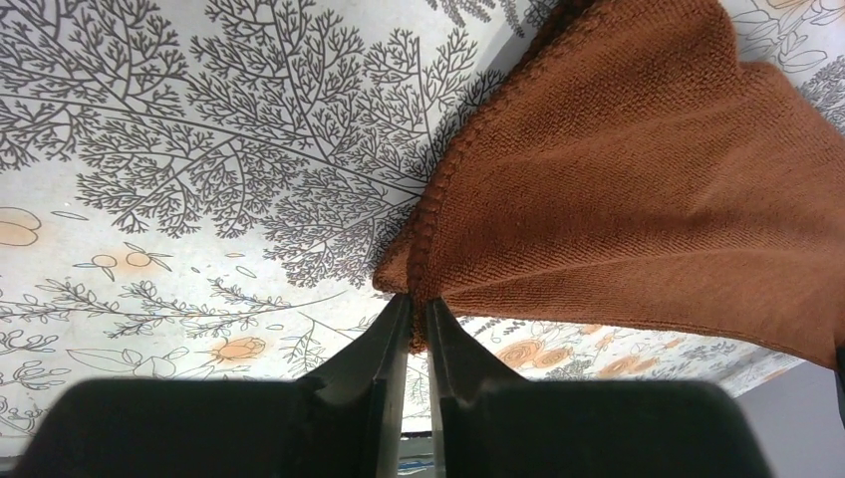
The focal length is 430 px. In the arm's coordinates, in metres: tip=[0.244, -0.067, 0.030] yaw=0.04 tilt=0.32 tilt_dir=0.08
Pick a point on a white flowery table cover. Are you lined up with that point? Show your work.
White flowery table cover: at (227, 128)
Spot straight below the gripper: (398, 250)
Gap right in the image ~ -0.043 m
Gap up in the image ~ 0.060 m
Image right, in the arm's axes = (cos(yaw), sin(yaw)) = (cos(0.04), sin(0.04)) = (0.999, 0.040)
Image up, in the arm's axes = (-sin(yaw), cos(yaw)) = (-0.040, 0.999)
Move = gap right * image right + gap up * image up = -0.043 * (0.999, 0.040) + 0.060 * (-0.040, 0.999) = (-0.045, 0.058) m
Goal = tip + move = (0.244, -0.067) + (-0.045, 0.058) = (0.199, -0.009) m
Length of the move = sqrt((-0.045)**2 + 0.058**2) = 0.073 m
Lined up (within 0.02 m)? 0.073 >= 0.02, so no
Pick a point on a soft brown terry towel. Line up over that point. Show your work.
Soft brown terry towel: at (632, 204)
Spot straight below the gripper: (398, 250)
Gap right in the image ~ 0.098 m
Gap up in the image ~ 0.002 m
Image right, in the arm's axes = (cos(yaw), sin(yaw)) = (cos(0.04), sin(0.04)) = (0.999, 0.040)
Image up, in the arm's axes = (-sin(yaw), cos(yaw)) = (-0.040, 0.999)
Move = gap right * image right + gap up * image up = 0.098 * (0.999, 0.040) + 0.002 * (-0.040, 0.999) = (0.098, 0.006) m
Goal = tip + move = (0.244, -0.067) + (0.098, 0.006) = (0.342, -0.061) m
Length of the move = sqrt(0.098**2 + 0.006**2) = 0.098 m
Lined up before the move (within 0.02 m)? 0.098 >= 0.02, so no
